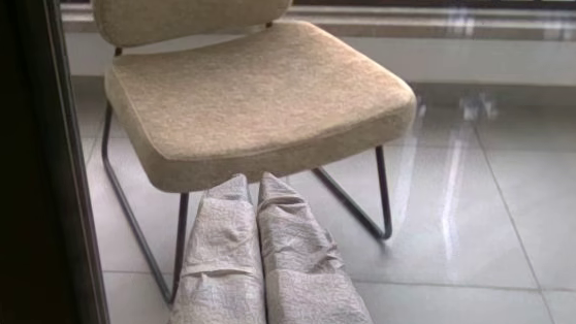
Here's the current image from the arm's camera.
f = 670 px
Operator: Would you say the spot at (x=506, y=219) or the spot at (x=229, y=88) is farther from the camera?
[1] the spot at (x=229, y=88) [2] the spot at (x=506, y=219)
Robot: [2]
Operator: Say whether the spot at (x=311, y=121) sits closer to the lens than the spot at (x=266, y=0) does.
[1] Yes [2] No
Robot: [1]
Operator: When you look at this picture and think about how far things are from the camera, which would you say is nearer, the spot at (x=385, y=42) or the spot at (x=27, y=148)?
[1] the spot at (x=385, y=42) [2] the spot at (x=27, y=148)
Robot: [2]
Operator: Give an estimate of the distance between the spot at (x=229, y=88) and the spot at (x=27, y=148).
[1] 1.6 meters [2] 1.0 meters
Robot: [2]
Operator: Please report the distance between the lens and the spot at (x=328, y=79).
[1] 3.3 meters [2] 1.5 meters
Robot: [2]
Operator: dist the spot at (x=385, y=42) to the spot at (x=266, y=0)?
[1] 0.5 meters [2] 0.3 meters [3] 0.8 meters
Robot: [1]
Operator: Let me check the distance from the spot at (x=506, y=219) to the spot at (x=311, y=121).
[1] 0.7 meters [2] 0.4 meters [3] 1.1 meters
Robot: [1]
